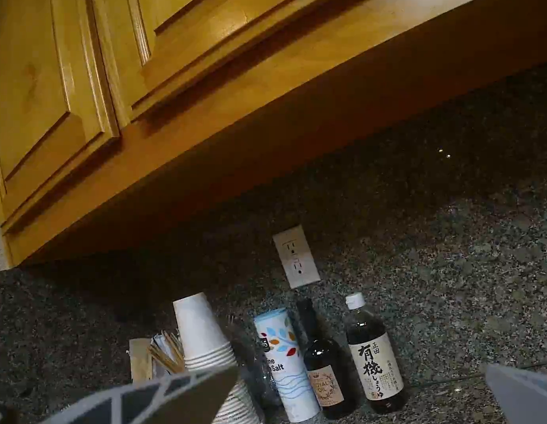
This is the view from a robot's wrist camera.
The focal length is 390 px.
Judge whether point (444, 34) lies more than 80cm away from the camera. nope
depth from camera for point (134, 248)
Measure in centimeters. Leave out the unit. 98.7
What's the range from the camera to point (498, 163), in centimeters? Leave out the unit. 54.1
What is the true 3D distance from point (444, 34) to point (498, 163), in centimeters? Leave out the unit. 26.5
